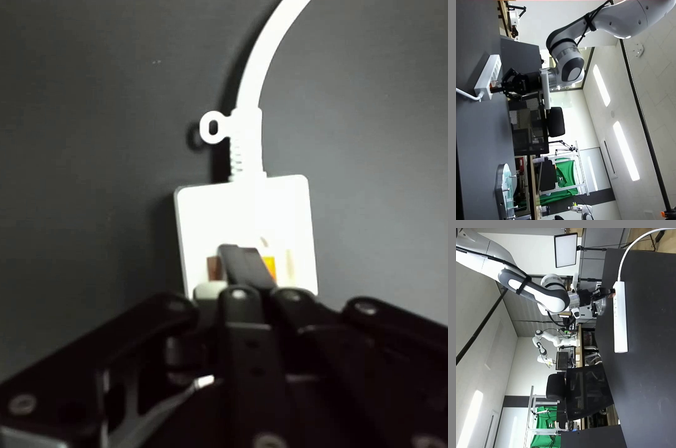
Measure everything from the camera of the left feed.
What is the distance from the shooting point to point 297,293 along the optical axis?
13.3cm

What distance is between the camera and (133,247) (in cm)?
20.6

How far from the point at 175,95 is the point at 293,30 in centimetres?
5.9

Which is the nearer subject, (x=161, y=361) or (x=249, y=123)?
(x=161, y=361)

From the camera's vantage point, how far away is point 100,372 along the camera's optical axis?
3.59 inches

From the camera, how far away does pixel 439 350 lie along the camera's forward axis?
11.2cm

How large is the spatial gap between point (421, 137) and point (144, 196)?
127 millimetres

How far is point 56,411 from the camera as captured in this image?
0.081 m

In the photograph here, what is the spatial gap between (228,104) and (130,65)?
4.7cm

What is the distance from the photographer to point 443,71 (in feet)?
0.720

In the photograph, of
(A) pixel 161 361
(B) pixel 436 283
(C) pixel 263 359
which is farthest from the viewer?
(B) pixel 436 283

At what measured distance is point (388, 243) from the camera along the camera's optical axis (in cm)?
22.3

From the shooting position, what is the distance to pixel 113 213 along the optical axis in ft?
0.669

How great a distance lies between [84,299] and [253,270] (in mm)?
95

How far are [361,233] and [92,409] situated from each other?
0.165 metres

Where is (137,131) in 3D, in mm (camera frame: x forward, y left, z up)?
(203, 39, 42)

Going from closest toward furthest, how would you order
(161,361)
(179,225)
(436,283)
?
(161,361) < (179,225) < (436,283)

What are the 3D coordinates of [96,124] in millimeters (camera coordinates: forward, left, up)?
(200, 57, 45)

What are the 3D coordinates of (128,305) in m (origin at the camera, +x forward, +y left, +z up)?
(0.208, 0.044, -0.038)

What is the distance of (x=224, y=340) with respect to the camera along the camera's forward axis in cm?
10.0

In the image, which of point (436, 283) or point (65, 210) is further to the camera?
point (436, 283)

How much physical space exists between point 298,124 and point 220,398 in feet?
0.495

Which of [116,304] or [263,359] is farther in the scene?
[116,304]
